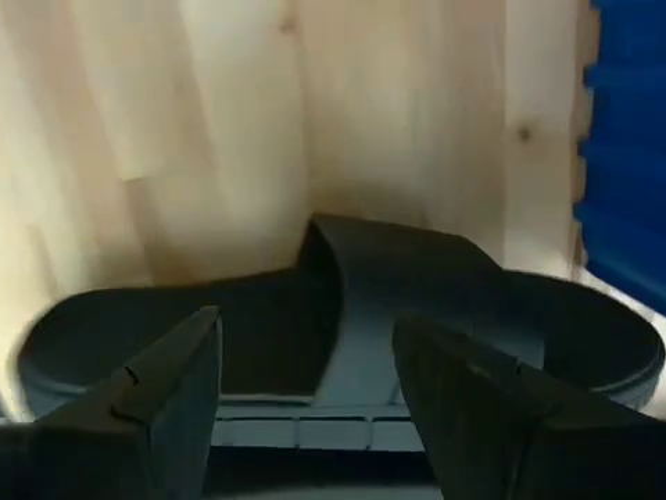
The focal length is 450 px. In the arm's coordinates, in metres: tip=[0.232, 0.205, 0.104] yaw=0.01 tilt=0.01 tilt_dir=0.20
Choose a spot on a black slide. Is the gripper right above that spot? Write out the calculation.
Black slide: at (361, 320)
Spot straight below the gripper: (295, 204)
Gap right in the picture ≈ 0.018 m
Gap up in the picture ≈ -0.018 m
Picture right, in the arm's axes = (cos(yaw), sin(yaw)) = (cos(0.01), sin(0.01)) = (1.000, 0.010)
Picture up, in the arm's axes = (-sin(yaw), cos(yaw)) = (-0.010, 1.000)
Move = gap right · picture right + gap up · picture up = 0.018 · (1.000, 0.010) + (-0.018) · (-0.010, 1.000) = (0.018, -0.018) m
New position = tip + move = (0.232, 0.205) + (0.018, -0.018) = (0.250, 0.187) m
Distance to move = √(0.018² + (-0.018)²) = 0.025 m
Lined up (within 0.02 m)? 0.025 ≥ 0.02, so no
